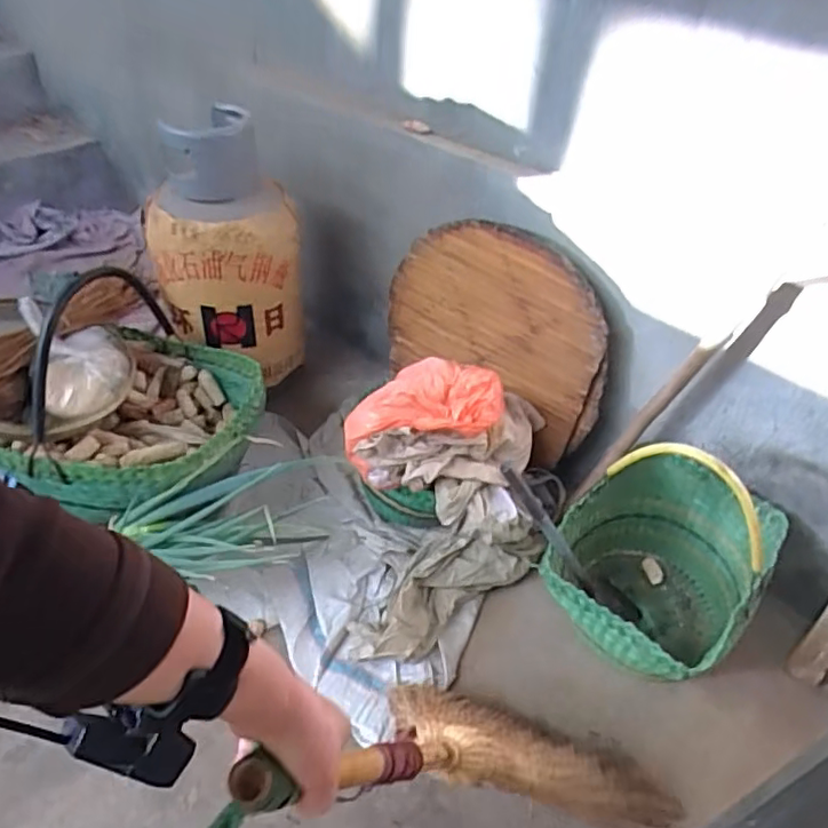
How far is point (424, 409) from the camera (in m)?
1.139
